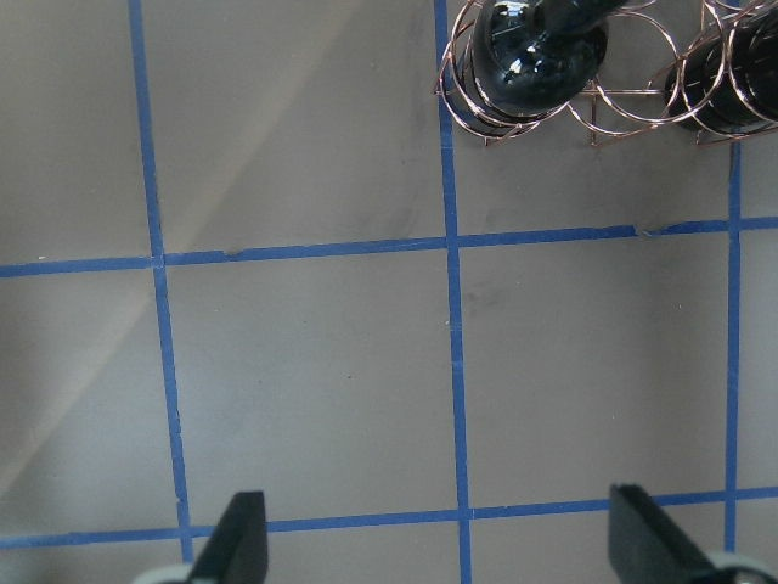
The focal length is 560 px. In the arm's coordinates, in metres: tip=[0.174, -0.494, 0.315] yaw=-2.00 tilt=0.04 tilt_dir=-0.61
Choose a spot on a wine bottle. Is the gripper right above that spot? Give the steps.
Wine bottle: pixel (539, 49)
Going straight down, the gripper lands at: (405, 339)
Gap right in the picture ≈ 0.065 m
Gap up in the picture ≈ 0.170 m
Picture right, in the arm's axes = (cos(yaw), sin(yaw)) = (cos(-2.00), sin(-2.00)) = (-0.416, -0.909)
Picture up, in the arm's axes = (-sin(yaw), cos(yaw)) = (0.909, -0.416)
Move = gap right · picture right + gap up · picture up = 0.065 · (-0.416, -0.909) + 0.170 · (0.909, -0.416) = (0.127, -0.130) m
New position = tip + move = (0.174, -0.494) + (0.127, -0.130) = (0.301, -0.624) m
Distance to move = √(0.127² + (-0.130)²) = 0.182 m
Lined up (within 0.02 m)? 0.182 ≥ 0.02, so no
